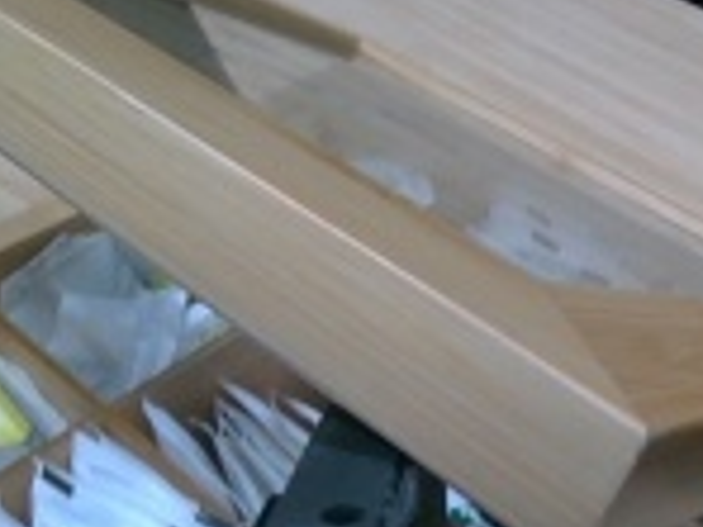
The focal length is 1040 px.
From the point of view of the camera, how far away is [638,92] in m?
0.497

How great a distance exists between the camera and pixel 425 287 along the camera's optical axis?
7.8 cm

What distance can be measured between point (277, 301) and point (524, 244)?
228mm

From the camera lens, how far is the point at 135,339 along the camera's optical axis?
280mm

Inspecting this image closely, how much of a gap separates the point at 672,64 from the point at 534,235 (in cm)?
24.9

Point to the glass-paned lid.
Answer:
(254, 230)

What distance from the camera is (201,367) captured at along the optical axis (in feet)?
0.879

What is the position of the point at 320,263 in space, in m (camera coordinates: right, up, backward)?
(-0.002, 0.000, -0.084)

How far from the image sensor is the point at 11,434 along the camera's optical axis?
27.2 cm

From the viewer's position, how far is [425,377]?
78 millimetres

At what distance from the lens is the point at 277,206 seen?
8.7 centimetres

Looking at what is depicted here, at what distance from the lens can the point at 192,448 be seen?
9.76 inches

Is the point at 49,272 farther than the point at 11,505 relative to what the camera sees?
Yes

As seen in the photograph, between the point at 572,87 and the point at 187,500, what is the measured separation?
33.4 cm

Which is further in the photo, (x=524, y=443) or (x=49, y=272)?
(x=49, y=272)

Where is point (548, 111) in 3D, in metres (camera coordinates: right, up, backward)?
(0.093, 0.071, -0.485)

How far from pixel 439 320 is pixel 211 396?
199 millimetres
